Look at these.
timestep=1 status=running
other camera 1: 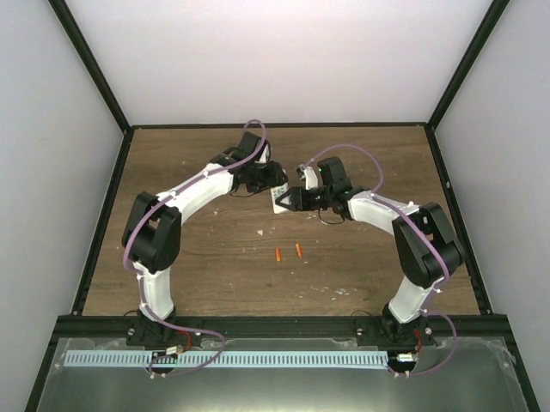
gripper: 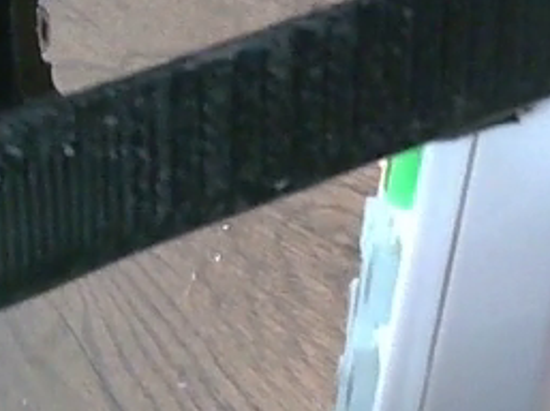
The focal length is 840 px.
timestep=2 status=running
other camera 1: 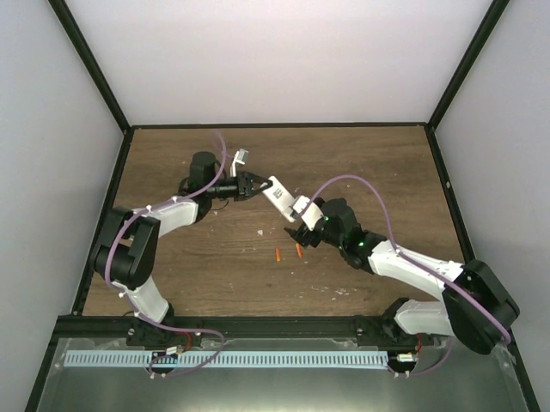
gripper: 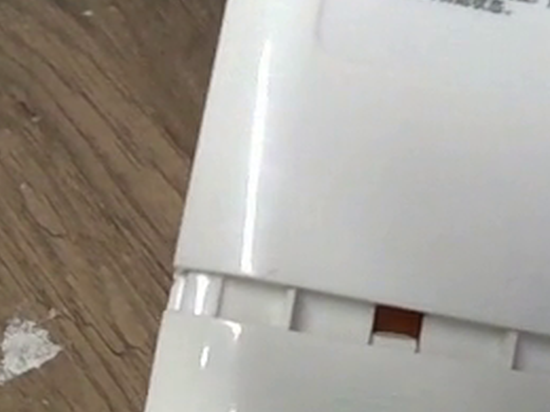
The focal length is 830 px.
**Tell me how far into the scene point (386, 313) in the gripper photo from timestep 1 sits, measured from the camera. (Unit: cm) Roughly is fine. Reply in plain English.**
Point (386, 313) in the gripper photo from timestep 1 sits about 7 centimeters away.

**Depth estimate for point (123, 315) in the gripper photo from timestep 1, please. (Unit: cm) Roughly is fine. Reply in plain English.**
Depth: 39 centimeters.

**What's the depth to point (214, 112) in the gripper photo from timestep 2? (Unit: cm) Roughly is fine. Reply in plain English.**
Roughly 10 centimeters.

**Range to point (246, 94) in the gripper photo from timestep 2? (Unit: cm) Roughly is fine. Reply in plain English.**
Depth: 10 centimeters.

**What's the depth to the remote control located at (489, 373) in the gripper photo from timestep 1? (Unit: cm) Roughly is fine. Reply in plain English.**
Somewhere near 6 centimeters.

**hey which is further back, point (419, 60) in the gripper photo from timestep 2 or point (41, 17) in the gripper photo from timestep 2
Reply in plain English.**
Point (41, 17) in the gripper photo from timestep 2 sits farther back.

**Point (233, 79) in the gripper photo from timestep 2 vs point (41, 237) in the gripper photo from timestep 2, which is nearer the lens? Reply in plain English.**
Point (233, 79) in the gripper photo from timestep 2.

